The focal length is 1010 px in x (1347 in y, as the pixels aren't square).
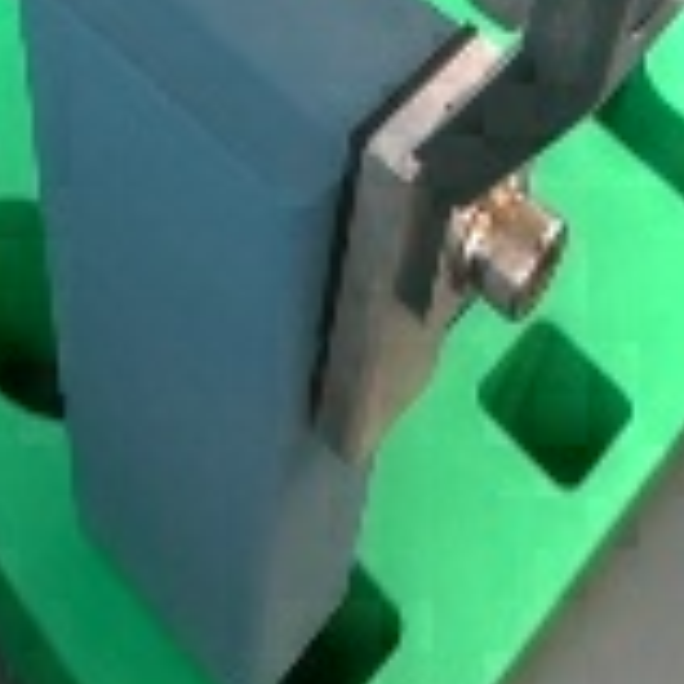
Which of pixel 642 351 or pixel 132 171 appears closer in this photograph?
pixel 132 171

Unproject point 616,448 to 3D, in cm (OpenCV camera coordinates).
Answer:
(5.8, 1.8, 23.3)

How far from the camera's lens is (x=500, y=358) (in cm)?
24.0

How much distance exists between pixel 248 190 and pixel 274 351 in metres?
0.018

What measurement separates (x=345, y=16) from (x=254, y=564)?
2.51 inches

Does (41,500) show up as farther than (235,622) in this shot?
Yes

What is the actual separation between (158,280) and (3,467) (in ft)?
0.282

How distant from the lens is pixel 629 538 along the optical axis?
0.929 feet

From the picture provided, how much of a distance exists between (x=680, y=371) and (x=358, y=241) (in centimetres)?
14.8

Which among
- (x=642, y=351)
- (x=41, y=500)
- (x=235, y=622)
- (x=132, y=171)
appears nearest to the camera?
(x=132, y=171)

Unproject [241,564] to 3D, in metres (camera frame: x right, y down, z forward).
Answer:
(-0.016, 0.026, 0.157)

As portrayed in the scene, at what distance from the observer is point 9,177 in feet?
0.788

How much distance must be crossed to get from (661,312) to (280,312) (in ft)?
0.507

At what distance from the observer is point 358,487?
16.9 centimetres

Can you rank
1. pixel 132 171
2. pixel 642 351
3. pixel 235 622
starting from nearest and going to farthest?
pixel 132 171 → pixel 235 622 → pixel 642 351

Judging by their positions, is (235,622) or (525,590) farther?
(525,590)

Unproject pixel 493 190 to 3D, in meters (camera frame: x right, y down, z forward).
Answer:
(0.016, -0.012, 0.115)

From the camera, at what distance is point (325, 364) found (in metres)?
0.132

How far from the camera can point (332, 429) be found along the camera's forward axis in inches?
5.34

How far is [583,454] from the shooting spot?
0.256m

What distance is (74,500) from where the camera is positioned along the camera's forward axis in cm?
19.0

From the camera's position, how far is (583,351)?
24.5 centimetres

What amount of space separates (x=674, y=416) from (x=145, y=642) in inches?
4.88
